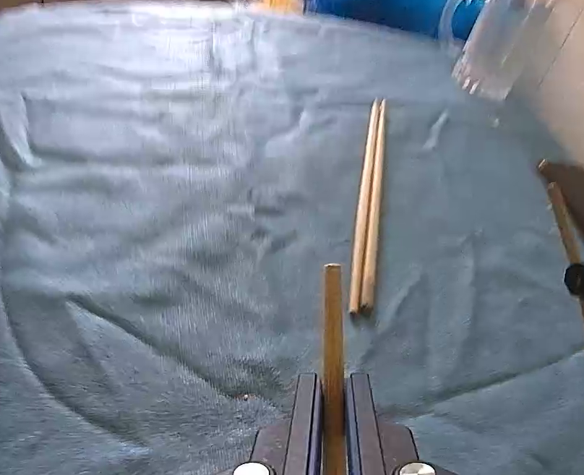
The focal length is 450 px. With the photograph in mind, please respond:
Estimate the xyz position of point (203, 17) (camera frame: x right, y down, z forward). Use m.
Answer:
(-0.109, -0.261, 0.477)

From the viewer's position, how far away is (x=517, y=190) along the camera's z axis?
0.377 meters

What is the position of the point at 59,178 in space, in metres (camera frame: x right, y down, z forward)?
(-0.157, -0.042, 0.269)

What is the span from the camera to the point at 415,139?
1.269 ft

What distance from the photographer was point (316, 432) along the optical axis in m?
0.092

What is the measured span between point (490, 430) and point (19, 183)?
0.329 m

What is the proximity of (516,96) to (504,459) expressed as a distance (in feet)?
1.665

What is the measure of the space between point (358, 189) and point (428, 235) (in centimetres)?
6.1

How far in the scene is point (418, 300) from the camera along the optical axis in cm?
26.3

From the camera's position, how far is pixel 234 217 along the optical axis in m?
0.277

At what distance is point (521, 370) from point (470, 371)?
4.0 centimetres

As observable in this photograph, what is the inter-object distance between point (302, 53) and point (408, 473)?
45.4 centimetres

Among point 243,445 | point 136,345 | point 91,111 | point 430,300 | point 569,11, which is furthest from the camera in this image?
point 569,11

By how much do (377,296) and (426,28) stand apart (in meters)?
0.609

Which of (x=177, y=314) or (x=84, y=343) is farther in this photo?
(x=177, y=314)

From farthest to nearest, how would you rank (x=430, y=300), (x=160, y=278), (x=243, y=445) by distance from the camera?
(x=430, y=300) → (x=160, y=278) → (x=243, y=445)

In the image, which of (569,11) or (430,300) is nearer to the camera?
(430,300)

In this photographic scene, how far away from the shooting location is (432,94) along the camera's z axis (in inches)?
18.21

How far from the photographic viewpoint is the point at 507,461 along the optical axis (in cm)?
19.7

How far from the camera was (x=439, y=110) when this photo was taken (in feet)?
1.450

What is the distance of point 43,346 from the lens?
193 millimetres

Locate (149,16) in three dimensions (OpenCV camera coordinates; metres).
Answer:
(-0.171, -0.259, 0.458)

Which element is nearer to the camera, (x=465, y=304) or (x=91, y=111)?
(x=465, y=304)
